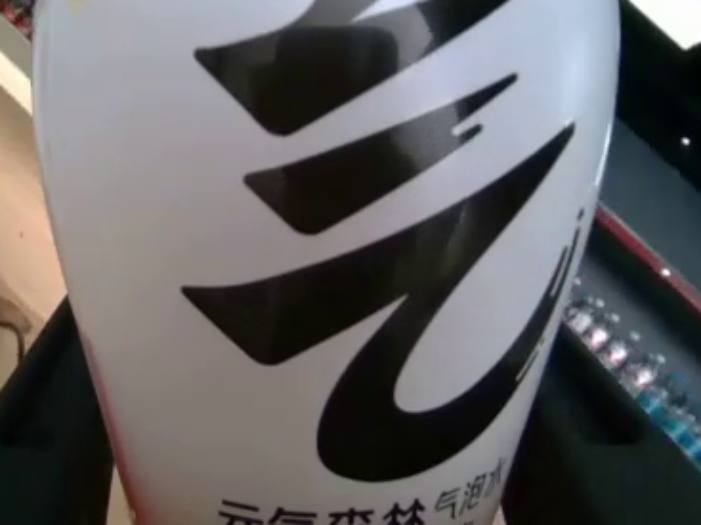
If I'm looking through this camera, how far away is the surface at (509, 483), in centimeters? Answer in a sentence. The distance between the lens and the surface at (509, 483) is 9.8 cm.
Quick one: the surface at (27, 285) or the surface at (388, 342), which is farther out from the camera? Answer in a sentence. Ranking the surface at (388, 342) and the surface at (27, 285) by depth, the farther comes out as the surface at (27, 285).
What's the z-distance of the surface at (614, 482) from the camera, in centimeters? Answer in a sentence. The z-distance from the camera to the surface at (614, 482) is 7.7 cm.
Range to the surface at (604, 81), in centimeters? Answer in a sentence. Relative to the camera, the surface at (604, 81) sits at a depth of 6.7 cm.
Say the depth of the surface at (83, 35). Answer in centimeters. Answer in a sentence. The depth at the surface at (83, 35) is 5.6 cm.
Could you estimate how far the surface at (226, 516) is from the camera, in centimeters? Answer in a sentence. The surface at (226, 516) is at a depth of 7.3 cm.
